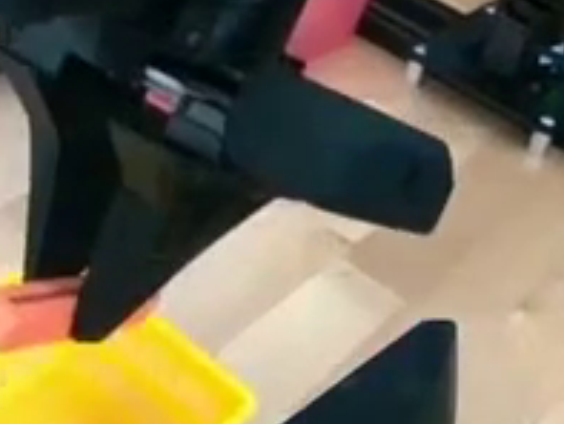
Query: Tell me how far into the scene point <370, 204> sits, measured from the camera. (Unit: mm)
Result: 242 millimeters
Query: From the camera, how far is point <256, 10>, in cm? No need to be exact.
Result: 26 centimeters
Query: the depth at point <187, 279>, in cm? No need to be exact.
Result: 49 centimeters
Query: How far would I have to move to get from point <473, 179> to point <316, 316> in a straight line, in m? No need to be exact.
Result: 0.17 meters
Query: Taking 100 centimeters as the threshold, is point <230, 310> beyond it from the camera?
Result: no
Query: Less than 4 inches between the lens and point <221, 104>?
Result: no
